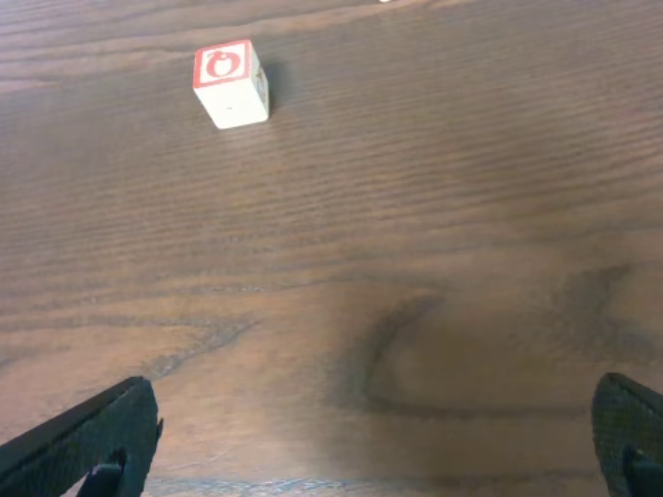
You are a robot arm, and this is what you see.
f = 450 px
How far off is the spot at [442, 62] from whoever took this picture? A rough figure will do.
10 inches

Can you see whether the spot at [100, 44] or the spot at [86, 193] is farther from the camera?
The spot at [100, 44]

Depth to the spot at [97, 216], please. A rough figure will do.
10 inches

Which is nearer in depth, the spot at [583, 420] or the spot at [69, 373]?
The spot at [583, 420]

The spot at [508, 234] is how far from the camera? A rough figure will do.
8 inches

